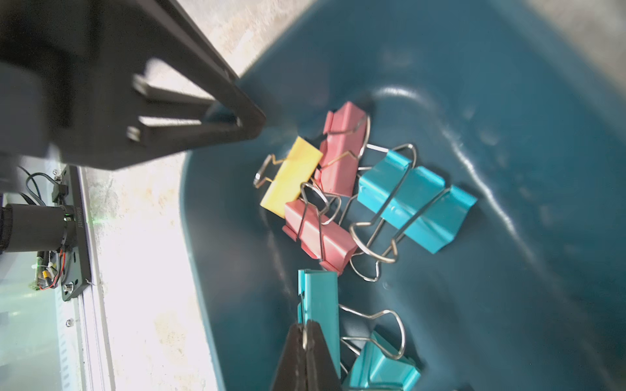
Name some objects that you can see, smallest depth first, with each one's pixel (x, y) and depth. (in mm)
- dark blue plastic bin: [529, 293], 103 mm
- teal binder clip: [417, 201], 110 mm
- teal binder clip: [379, 366], 116 mm
- pink binder clip: [347, 129], 133 mm
- pink binder clip: [321, 238], 138 mm
- yellow binder clip: [303, 159], 146 mm

